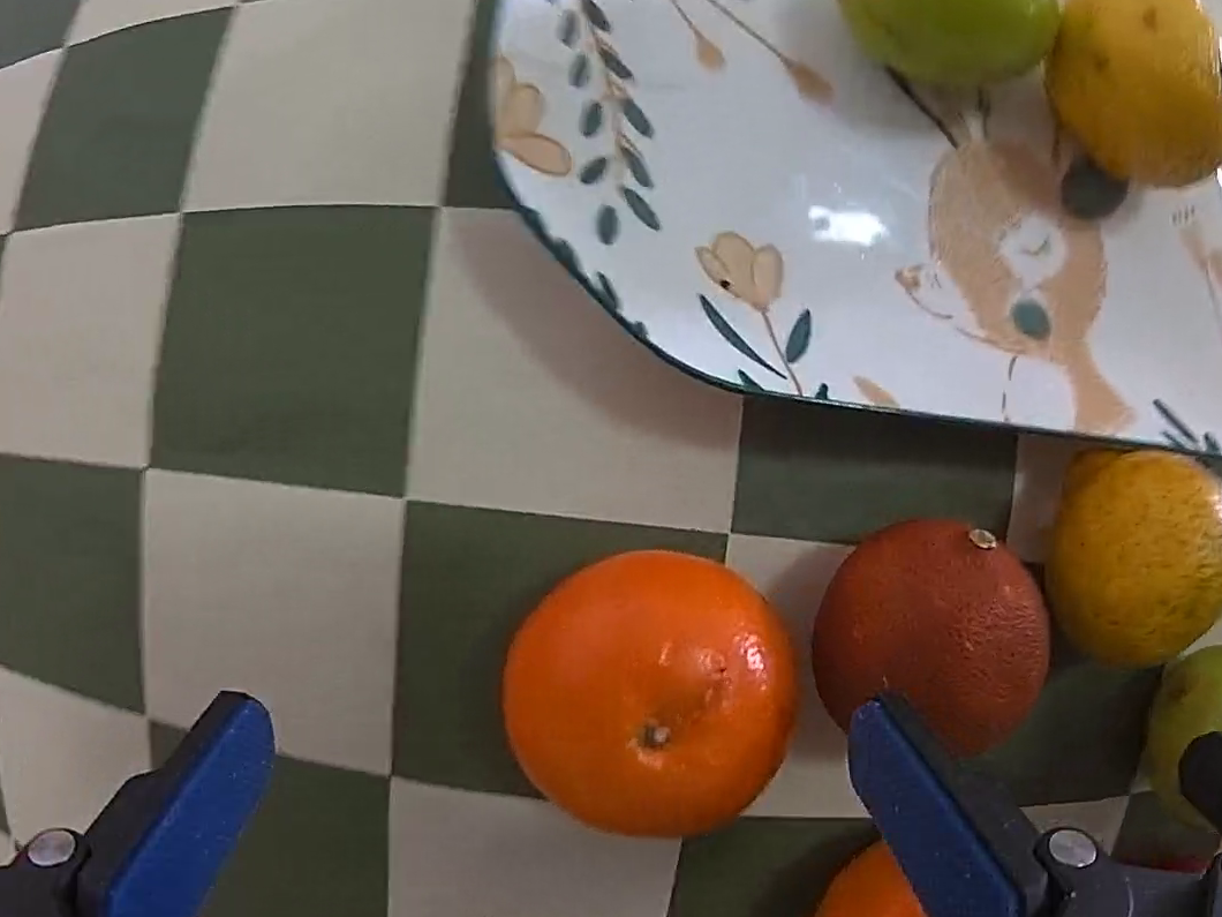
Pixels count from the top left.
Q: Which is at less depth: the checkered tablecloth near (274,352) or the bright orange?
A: bright orange
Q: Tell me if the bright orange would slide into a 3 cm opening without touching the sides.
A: no
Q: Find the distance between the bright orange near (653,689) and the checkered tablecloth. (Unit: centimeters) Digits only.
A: 12.5
